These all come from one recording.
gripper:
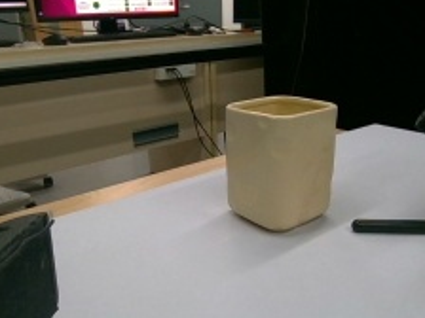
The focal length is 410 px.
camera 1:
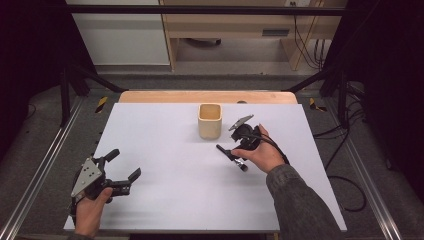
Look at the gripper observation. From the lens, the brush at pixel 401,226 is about 36.8 cm away.
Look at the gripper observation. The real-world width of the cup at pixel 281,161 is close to 9.7 cm.
